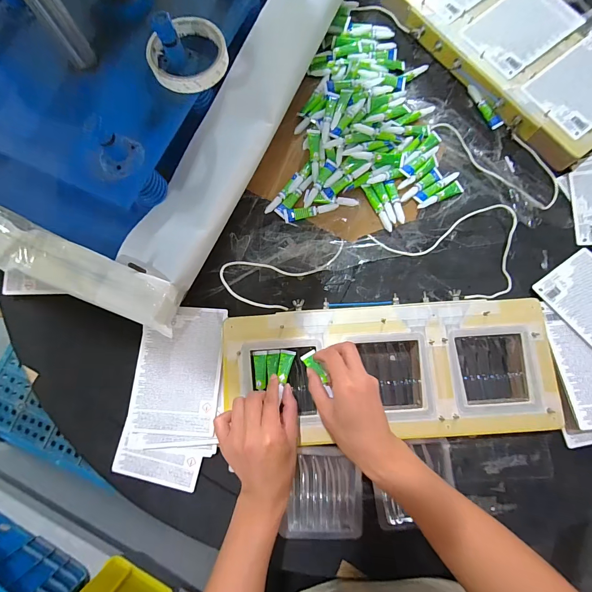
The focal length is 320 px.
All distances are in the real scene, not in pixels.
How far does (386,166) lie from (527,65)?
0.27 m

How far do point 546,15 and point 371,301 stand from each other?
53.9cm

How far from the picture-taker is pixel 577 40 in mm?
498

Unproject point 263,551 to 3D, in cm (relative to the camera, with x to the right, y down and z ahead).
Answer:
(-3.3, 26.0, 32.6)

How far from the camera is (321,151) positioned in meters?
0.49

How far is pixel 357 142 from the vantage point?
49.2 centimetres

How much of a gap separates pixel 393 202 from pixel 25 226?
0.49m

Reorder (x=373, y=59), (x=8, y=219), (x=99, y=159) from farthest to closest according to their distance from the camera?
1. (x=373, y=59)
2. (x=8, y=219)
3. (x=99, y=159)

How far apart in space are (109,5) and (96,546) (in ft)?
2.85

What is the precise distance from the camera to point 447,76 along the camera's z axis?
544mm

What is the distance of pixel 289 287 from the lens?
478mm

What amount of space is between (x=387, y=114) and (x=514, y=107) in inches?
7.58

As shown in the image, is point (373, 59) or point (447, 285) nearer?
point (447, 285)

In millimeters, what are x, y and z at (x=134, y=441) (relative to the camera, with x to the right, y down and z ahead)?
(-218, 196, 431)

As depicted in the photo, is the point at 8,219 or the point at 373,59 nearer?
the point at 8,219

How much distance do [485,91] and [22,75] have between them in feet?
2.11

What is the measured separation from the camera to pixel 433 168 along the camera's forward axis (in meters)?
0.50

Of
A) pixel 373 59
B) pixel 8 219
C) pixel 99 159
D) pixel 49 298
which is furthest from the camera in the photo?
pixel 373 59

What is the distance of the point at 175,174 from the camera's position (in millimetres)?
416

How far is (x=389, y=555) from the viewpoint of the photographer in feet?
1.39

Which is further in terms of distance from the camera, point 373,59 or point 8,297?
point 373,59

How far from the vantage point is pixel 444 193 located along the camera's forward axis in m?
0.48

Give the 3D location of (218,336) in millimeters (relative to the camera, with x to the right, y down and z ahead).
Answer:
(-108, 56, 446)
